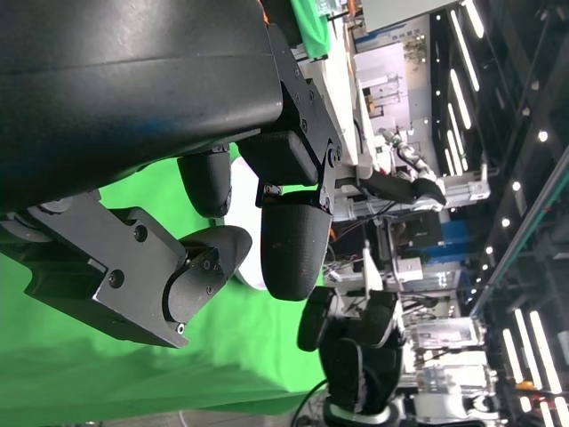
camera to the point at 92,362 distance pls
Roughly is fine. 0.29 metres.
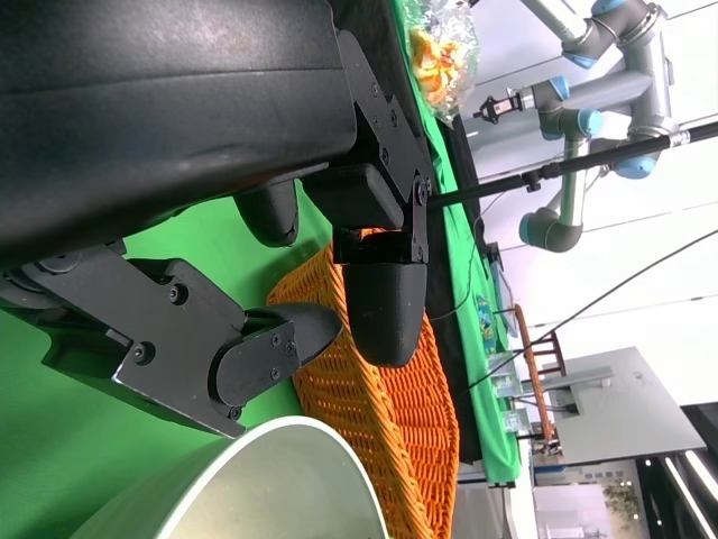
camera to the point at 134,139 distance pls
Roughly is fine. 0.06 metres.
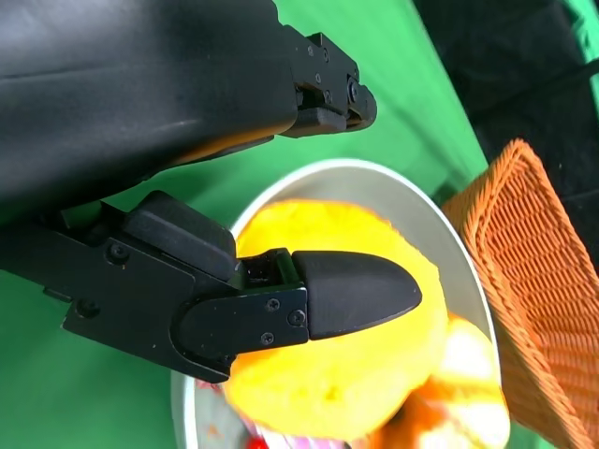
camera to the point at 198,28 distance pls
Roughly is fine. 0.06 metres.
